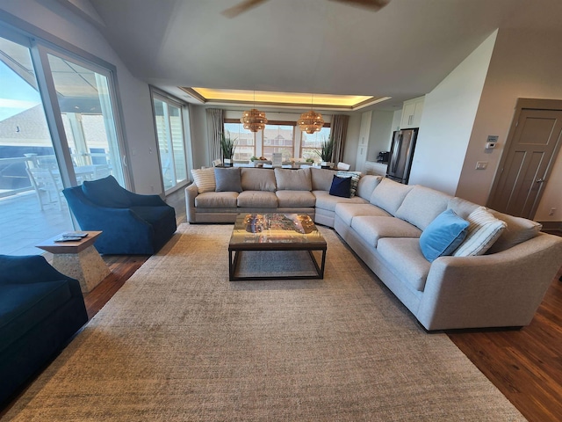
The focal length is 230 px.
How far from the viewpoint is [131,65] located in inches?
151

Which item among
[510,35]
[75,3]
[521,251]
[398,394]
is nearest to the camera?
[398,394]

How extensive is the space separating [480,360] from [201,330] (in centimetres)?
198

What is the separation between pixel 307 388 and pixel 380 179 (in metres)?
3.17

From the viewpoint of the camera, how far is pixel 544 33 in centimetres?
321

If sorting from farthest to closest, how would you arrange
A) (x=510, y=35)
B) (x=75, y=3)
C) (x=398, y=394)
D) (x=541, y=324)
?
(x=510, y=35) > (x=75, y=3) > (x=541, y=324) > (x=398, y=394)

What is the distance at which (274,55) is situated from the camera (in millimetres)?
3691

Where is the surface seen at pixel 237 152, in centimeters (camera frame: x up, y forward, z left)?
(221, 871, 164)

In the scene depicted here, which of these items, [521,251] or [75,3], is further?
[75,3]

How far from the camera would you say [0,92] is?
6.76 feet

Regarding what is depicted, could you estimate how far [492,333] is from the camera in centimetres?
182

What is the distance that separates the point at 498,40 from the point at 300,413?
16.2 feet

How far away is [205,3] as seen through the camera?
2838mm

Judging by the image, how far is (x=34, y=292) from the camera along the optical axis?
1396mm

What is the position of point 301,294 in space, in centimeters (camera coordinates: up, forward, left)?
(-79, 218, -20)

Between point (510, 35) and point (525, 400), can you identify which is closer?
point (525, 400)

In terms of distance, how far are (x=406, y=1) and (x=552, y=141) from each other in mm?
3280

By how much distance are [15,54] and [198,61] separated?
2204 millimetres

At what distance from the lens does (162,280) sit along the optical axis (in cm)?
231

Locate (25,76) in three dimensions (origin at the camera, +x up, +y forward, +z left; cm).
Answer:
(134, 229, 255)

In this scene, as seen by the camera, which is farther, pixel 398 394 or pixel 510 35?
pixel 510 35

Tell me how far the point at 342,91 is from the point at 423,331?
4.54 meters

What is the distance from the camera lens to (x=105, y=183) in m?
2.97
